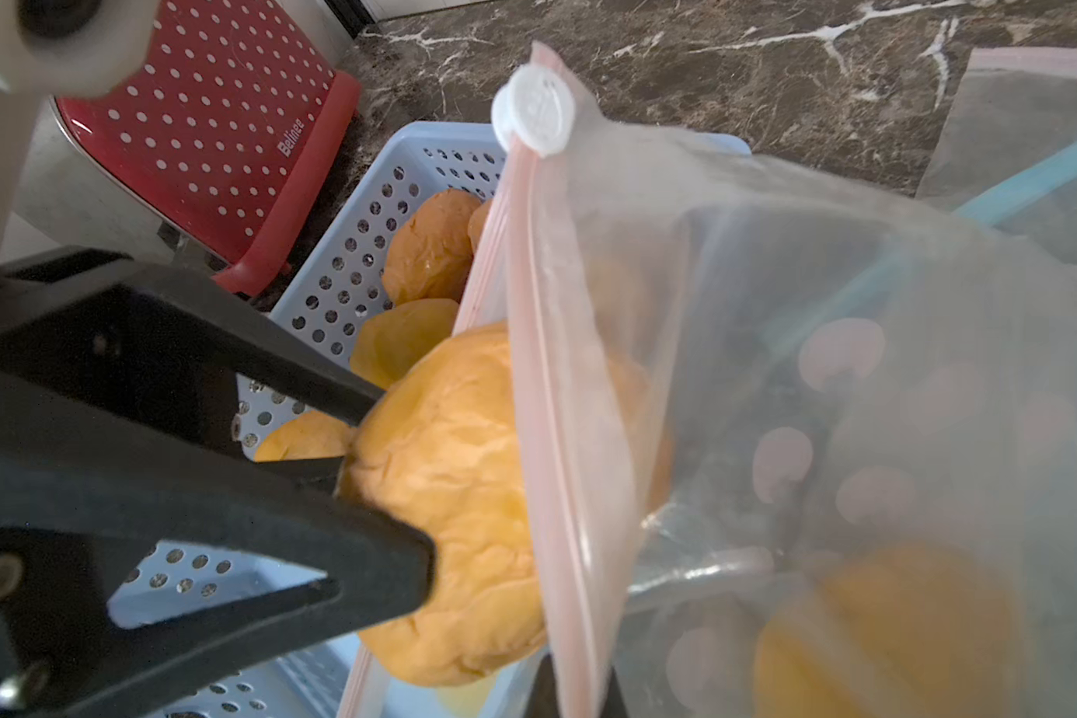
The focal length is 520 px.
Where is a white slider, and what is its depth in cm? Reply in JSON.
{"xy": [535, 111], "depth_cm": 9.6}
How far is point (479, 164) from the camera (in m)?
0.334
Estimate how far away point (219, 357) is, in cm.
12.5
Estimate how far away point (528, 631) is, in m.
0.104
